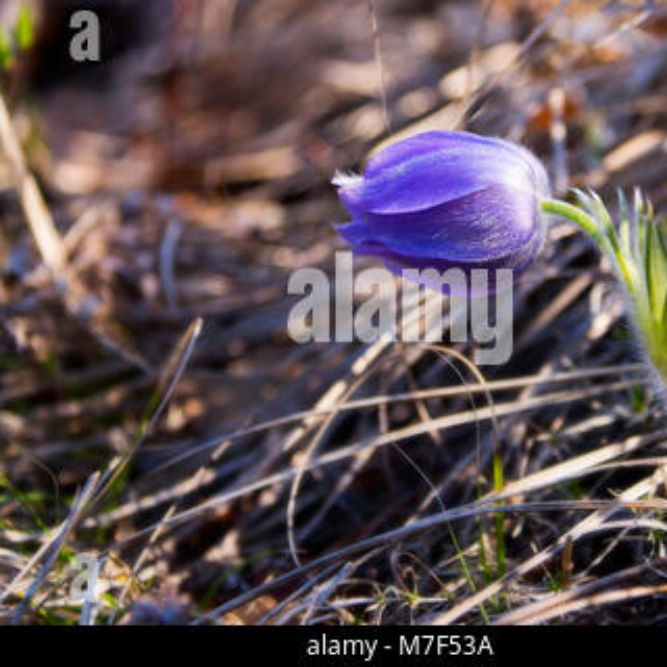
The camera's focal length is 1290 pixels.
Query: Length of the flower petal at (453, 228) (longest side), in cm? Digits only.
Result: 4.1
Query: From the image, estimate how long the pasque flower at (447, 205) really is. I need it in cm. Digits only.
Result: 4.1
Query: To grasp the pasque flower at (447, 205), what opening width is needed, in cm? Digits only.
Result: 2.7
